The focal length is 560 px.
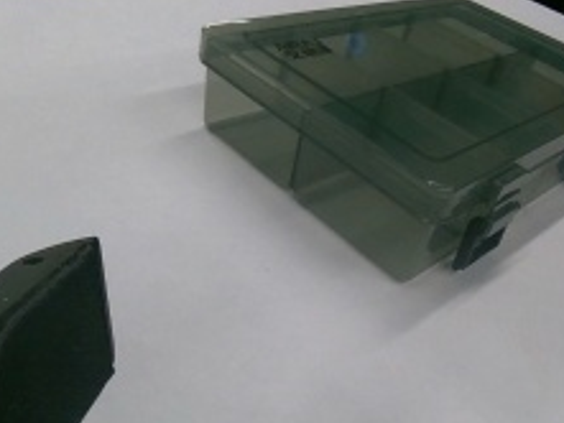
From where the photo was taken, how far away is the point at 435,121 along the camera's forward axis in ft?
0.702

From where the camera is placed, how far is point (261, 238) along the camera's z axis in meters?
0.211

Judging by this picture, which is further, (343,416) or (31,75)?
(31,75)

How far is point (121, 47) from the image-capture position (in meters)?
0.320

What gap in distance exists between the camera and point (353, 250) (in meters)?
0.213

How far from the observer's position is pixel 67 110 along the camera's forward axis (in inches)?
10.24

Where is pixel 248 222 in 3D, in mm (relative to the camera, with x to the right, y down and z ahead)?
(-12, 5, 217)

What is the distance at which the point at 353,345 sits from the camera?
0.177 m

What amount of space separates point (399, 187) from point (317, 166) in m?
0.041

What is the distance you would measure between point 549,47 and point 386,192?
0.621 ft

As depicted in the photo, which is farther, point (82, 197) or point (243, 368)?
point (82, 197)

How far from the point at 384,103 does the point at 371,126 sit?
0.024 meters

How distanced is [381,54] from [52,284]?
0.217 m

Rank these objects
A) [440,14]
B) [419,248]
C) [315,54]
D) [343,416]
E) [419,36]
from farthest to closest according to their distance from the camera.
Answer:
1. [440,14]
2. [419,36]
3. [315,54]
4. [419,248]
5. [343,416]

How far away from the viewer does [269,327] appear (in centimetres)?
17.7

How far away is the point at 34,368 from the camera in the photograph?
0.071 m

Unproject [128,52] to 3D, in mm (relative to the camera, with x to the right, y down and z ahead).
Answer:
(-83, -87, 318)

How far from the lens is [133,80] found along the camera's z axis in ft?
0.960

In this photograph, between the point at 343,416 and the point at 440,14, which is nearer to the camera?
the point at 343,416

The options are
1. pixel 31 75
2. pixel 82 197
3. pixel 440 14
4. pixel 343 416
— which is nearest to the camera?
pixel 343 416

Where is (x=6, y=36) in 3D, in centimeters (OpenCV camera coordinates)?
(-14.4, -9.1, 30.8)

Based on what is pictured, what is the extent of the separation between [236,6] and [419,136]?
0.811 feet

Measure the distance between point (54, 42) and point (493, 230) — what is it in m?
0.248
